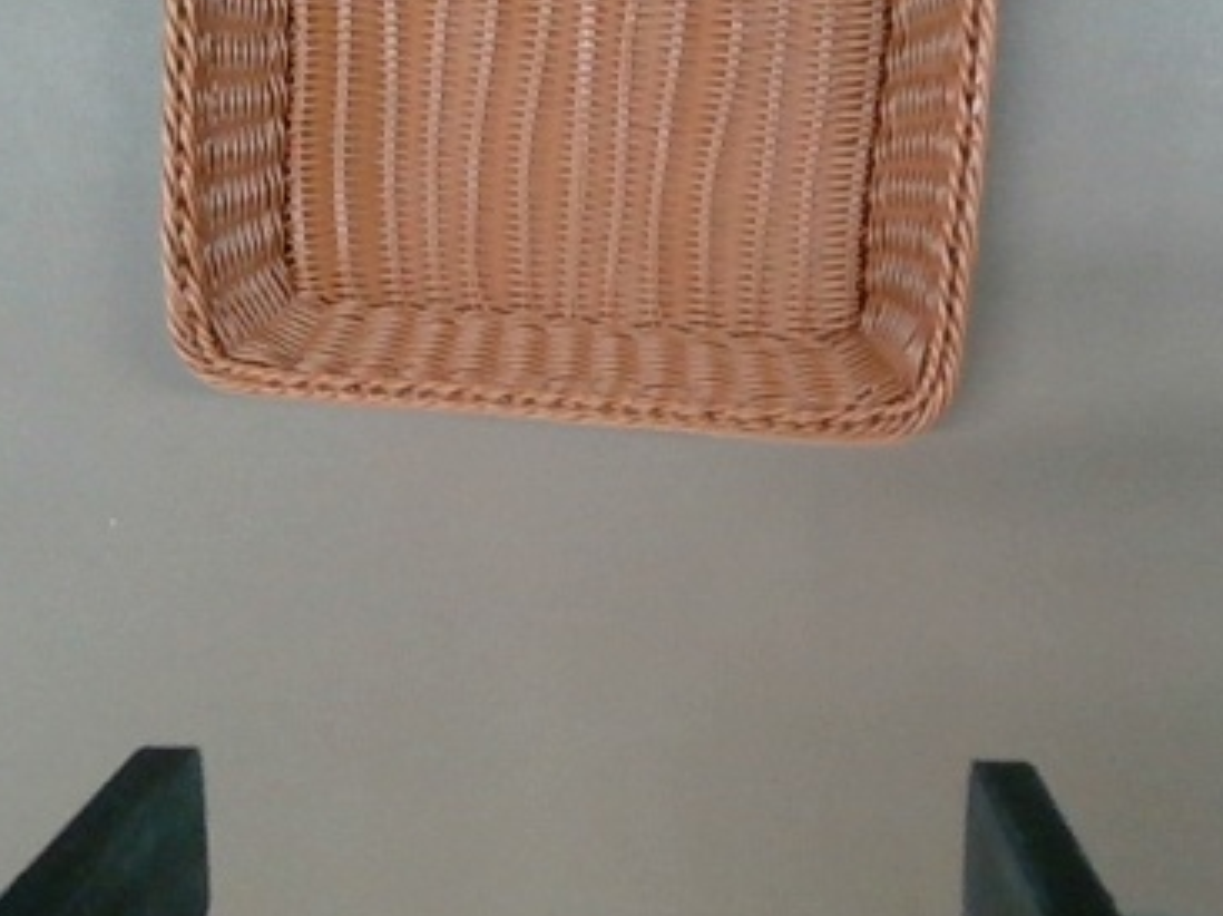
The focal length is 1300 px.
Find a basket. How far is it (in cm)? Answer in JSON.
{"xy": [566, 125], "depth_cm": 60.0}
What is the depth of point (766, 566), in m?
0.637
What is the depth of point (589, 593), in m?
0.640
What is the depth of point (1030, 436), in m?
0.625
